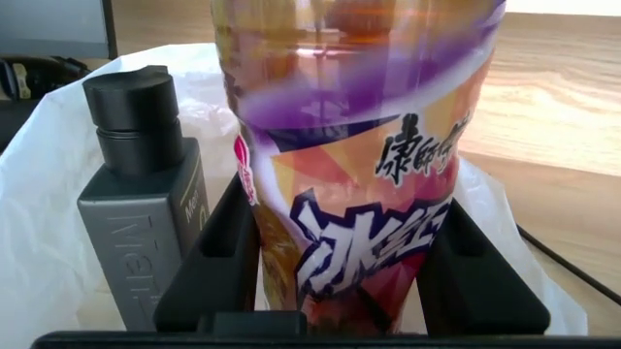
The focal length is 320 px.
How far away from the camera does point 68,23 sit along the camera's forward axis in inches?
14.76

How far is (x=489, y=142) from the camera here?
40.4 centimetres

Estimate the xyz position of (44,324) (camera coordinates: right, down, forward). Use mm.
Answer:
(-125, 71, 148)

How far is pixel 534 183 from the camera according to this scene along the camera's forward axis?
37.4cm

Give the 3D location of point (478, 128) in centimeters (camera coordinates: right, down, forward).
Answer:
(21.3, -5.8, 40.0)

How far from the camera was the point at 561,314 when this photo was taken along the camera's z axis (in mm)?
216

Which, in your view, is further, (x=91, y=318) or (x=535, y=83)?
(x=535, y=83)

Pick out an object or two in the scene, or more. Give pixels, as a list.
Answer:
- dark bottle [142,223]

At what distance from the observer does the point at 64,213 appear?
0.17 m

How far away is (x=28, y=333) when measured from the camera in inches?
5.57

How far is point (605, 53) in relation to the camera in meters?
0.33

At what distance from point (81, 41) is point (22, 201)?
12.30 inches

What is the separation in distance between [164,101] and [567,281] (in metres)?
0.31

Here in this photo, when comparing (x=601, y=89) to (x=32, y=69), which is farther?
(x=32, y=69)

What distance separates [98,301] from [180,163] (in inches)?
3.91

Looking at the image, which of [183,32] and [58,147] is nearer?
[58,147]

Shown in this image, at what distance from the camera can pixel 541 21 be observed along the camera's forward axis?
1.081ft

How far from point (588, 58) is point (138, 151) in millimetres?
435
